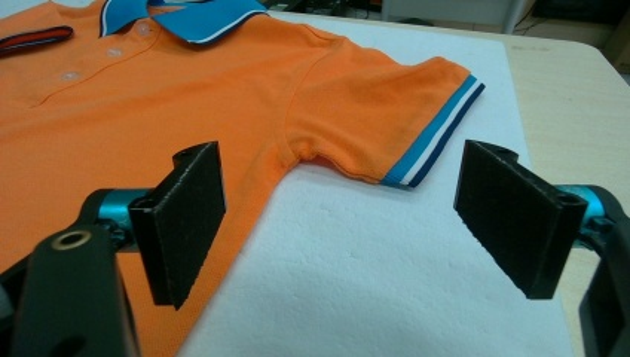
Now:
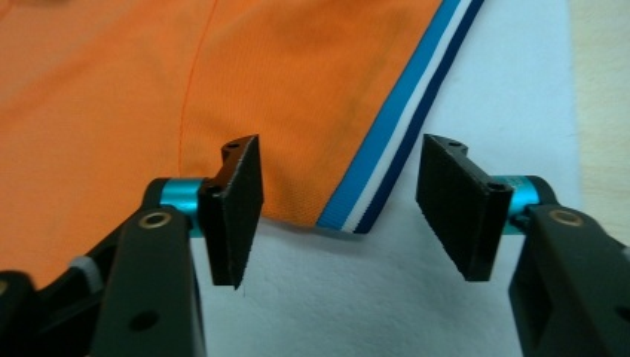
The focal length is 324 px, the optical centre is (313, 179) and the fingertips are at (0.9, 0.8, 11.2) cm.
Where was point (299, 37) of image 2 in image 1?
[366, 96]
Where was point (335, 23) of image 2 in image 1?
[389, 93]
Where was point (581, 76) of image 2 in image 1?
[531, 143]
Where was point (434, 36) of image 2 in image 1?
[449, 108]
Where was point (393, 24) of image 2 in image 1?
[424, 99]
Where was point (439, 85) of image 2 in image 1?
[452, 131]
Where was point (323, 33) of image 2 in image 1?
[381, 97]
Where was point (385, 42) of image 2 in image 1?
[420, 106]
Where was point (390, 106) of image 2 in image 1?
[426, 132]
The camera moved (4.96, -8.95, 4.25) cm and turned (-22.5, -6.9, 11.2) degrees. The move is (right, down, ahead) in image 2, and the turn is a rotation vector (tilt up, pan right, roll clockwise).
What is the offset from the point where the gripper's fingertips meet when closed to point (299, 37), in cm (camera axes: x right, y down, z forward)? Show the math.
Same point in image 1: (366, 96)
Lens distortion: small
Corrected for the turn = (366, 96) rotated by (22.5, 6.9, -11.2) degrees = (388, -85)
Disparity in y = -85 - 37 = -122 px
Pixels from centre = -85 - 179 = -264 px
Depth = (focal length × move down - pixels from centre × move ahead) / disparity = (324 × (-8.95) - (-264) × 4.25) / (-122) = (-2899.8 - (-1122)) / (-122) = -1777.8 / (-122) = 14.6 cm
Right of the camera = (x - centre x) × depth / focal length = (299 - 313) × 14.6 / 324 = -0.6 cm
Down from the camera = (y - centre y) × depth / focal length = (37 - 179) × 14.6 / 324 = -6.4 cm
From the fingertips = (right, down, depth) - fingertips = (-0.6, -6.4, 14.6) - (0.9, 0.8, 11.2) = (-1.5, -7.2, 3.4) cm
If I closed now, would that point be between the fingertips? no
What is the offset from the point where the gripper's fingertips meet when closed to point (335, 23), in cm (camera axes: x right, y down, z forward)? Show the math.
Same point in image 1: (389, 93)
Lens distortion: small
Corrected for the turn = (389, 93) rotated by (22.5, 6.9, -11.2) degrees = (417, -98)
Disparity in y = -98 - 23 = -121 px
Pixels from centre = -98 - 179 = -277 px
Depth = (focal length × move down - pixels from centre × move ahead) / disparity = (324 × (-8.95) - (-277) × 4.25) / (-121) = (-2899.8 - (-1177.25)) / (-121) = -1722.55 / (-121) = 14.2 cm
Right of the camera = (x - centre x) × depth / focal length = (335 - 313) × 14.2 / 324 = 1.0 cm
Down from the camera = (y - centre y) × depth / focal length = (23 - 179) × 14.2 / 324 = -6.8 cm
From the fingertips = (right, down, depth) - fingertips = (1.0, -6.8, 14.2) - (0.9, 0.8, 11.2) = (0.1, -7.6, 3.0) cm
If I closed now, would that point be between the fingertips? no
